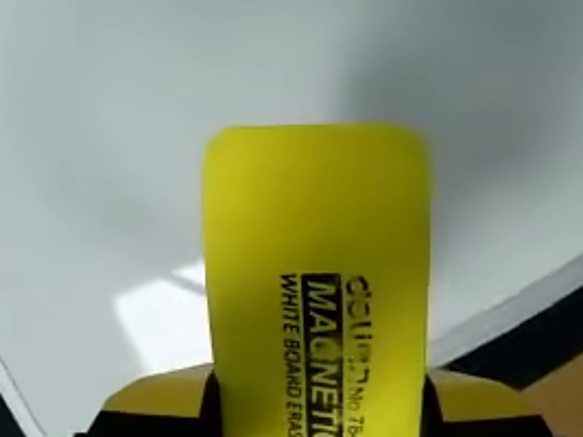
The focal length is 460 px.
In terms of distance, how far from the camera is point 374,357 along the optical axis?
0.089 m

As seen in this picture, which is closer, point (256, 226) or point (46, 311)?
point (256, 226)

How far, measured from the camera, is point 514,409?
7.9 cm

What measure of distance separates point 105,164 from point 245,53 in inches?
3.72

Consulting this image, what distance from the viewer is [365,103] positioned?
0.728ft

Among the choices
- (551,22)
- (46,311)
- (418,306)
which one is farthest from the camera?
(46,311)

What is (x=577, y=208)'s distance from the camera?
0.221 m

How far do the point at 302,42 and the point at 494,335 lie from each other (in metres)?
0.187

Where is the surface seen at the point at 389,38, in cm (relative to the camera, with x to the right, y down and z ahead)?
(5.0, -9.1, 21.8)

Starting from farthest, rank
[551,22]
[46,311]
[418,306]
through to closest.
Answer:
[46,311]
[551,22]
[418,306]

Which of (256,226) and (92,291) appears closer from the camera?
(256,226)

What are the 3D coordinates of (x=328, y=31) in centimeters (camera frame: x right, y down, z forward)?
(1.8, -9.4, 21.9)

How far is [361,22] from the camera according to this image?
0.218m

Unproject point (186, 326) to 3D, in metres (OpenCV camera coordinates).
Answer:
(-0.056, 0.058, 0.237)

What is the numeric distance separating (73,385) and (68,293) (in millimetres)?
59

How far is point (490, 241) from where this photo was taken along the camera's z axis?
0.226 metres

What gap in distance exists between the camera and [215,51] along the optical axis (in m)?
0.223

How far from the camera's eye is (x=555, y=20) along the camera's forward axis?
211 mm

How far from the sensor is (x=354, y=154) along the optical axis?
3.48 inches

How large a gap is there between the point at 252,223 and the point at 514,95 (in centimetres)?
19.1

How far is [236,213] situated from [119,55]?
18.1 cm

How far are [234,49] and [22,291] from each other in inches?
7.39

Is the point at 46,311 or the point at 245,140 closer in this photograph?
the point at 245,140
